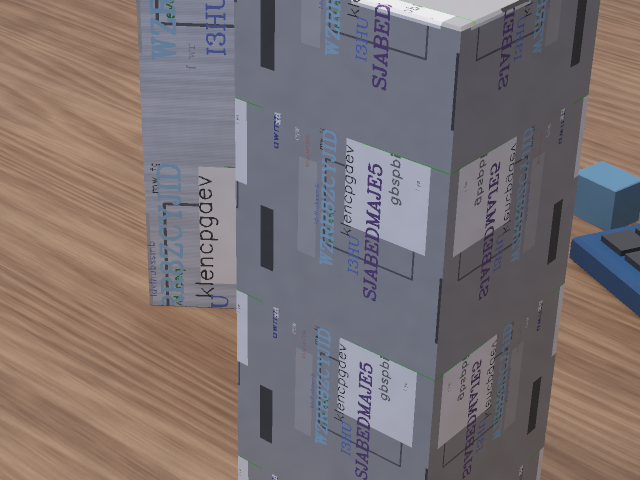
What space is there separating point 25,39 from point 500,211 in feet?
1.879

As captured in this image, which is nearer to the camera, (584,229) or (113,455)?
(113,455)

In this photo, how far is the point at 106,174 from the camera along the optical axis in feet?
2.349

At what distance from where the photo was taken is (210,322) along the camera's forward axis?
592 mm

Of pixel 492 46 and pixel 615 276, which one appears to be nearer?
pixel 492 46

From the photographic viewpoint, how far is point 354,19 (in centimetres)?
35.3

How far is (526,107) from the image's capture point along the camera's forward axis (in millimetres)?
373

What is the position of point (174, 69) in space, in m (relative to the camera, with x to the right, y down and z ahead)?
(-0.058, -0.068, 0.548)

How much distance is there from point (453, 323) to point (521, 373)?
0.057 m

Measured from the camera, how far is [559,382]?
558 millimetres

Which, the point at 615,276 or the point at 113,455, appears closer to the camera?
the point at 113,455

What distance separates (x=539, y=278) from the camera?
416 millimetres

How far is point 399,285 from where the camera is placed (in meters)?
0.378

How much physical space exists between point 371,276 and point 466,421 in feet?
0.190

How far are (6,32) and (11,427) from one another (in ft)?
1.429

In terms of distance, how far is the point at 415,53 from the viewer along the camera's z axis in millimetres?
345

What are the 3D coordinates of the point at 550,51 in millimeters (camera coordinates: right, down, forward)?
(63, -51, 373)

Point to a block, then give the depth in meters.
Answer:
[607,196], 0.665 meters
